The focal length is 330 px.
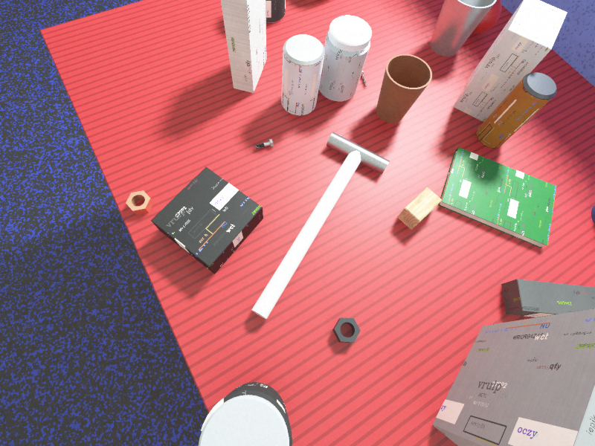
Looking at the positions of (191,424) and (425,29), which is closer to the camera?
(425,29)

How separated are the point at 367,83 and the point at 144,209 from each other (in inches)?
18.93

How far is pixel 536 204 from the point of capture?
0.561 meters

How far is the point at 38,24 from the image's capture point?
1.642 m

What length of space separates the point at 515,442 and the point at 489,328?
0.626 ft

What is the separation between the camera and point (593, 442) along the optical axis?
0.818ft

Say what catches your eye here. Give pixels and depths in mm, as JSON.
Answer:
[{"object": "box", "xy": [511, 57], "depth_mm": 524}, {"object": "cup", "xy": [398, 94], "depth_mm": 549}, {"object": "nut", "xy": [354, 330], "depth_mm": 461}, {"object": "can", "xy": [301, 73], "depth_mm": 520}]

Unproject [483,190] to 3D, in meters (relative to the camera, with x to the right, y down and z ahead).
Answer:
(0.319, -0.055, 0.564)

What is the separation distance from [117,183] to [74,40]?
1.139 ft

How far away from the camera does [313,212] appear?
1.706 ft

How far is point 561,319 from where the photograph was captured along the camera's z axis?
0.350 metres

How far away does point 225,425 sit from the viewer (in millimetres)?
296

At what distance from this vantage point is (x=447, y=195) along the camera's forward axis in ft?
1.821

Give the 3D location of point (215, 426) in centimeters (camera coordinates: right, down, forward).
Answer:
(-7.4, 18.2, 29.5)

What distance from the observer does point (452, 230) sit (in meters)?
0.547

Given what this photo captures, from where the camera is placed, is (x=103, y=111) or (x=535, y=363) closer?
(x=535, y=363)

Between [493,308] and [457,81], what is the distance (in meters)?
0.458

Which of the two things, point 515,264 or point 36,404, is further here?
point 36,404
